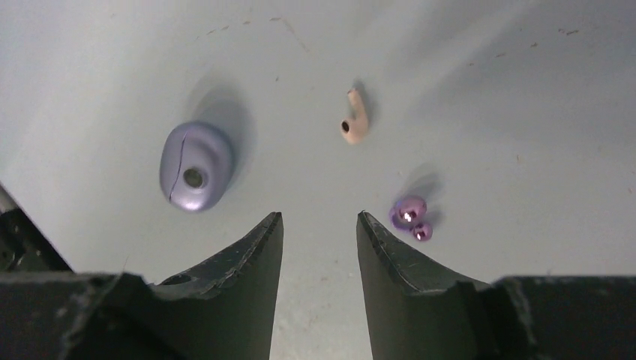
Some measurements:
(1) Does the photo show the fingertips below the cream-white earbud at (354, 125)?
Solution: yes
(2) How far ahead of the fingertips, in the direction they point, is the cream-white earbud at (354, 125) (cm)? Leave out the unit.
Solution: 6.4
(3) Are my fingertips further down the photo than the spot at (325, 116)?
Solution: yes
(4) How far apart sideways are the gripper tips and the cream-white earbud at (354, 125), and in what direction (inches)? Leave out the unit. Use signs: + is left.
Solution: -0.8
